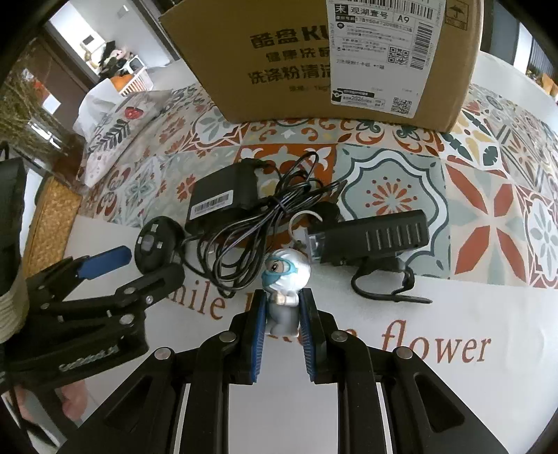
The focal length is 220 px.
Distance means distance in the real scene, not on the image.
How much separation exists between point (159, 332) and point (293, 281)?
5.36 inches

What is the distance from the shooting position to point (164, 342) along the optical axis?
5.89 inches

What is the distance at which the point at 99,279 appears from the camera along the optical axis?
0.203 m

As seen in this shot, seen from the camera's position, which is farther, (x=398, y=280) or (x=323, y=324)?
(x=398, y=280)

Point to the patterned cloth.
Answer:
[488,196]

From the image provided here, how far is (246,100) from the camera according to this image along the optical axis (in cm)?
17.1

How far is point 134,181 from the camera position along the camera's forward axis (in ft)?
0.779

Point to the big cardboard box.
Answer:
(335, 56)

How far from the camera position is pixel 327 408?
0.341 feet

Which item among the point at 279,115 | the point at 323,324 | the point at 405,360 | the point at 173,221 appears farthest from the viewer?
the point at 279,115

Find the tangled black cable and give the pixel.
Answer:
(258, 224)

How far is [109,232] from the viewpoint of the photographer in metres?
0.223

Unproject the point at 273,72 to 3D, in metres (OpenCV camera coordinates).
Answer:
(-0.007, -0.135, 0.134)

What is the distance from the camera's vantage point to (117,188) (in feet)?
0.830

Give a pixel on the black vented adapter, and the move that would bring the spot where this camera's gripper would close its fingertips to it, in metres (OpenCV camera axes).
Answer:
(377, 238), offset (0.048, -0.038, -0.026)

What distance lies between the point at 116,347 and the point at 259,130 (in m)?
0.212

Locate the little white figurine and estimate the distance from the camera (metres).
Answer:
(284, 290), 0.105 metres

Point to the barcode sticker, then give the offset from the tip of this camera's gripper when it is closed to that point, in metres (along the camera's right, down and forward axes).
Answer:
[223,197], offset (-0.039, -0.064, 0.007)

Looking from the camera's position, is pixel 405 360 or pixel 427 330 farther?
pixel 427 330

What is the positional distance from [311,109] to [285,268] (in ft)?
0.485

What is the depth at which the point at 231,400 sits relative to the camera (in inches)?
4.75

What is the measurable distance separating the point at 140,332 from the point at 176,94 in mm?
429

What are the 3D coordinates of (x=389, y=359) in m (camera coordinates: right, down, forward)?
(0.039, 0.044, 0.063)
